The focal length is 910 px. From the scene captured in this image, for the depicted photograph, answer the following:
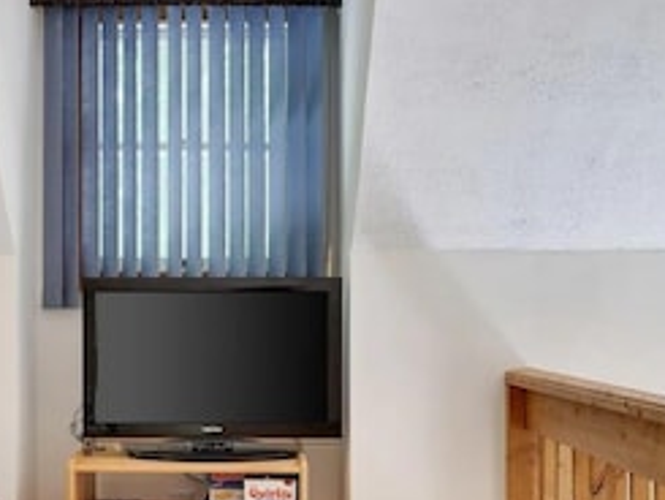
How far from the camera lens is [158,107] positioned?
3.17 m

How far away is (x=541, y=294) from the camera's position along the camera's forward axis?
298cm

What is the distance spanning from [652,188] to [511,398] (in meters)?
0.75

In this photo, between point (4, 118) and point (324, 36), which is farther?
point (324, 36)

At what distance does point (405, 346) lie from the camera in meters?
2.91

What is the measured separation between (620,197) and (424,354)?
75 cm

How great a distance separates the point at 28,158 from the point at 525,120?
1.59 m

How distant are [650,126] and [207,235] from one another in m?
1.43

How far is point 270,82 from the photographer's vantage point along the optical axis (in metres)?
3.22

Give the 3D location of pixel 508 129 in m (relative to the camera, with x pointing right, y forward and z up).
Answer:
(0.49, 2.71, 0.34)

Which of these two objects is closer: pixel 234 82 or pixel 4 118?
pixel 4 118

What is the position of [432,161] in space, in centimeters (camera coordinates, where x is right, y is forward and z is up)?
(28, 276, 25)

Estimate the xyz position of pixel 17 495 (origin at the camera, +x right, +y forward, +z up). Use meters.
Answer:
(-1.03, 2.82, -0.80)

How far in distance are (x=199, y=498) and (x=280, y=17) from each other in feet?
5.59

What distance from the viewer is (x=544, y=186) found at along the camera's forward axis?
2.84 m

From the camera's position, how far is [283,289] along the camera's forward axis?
2908 millimetres

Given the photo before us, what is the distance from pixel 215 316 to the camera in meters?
2.89

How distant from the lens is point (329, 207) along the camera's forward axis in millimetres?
3257

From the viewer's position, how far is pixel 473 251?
2960 millimetres

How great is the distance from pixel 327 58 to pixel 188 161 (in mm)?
601

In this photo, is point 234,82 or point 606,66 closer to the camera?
point 606,66
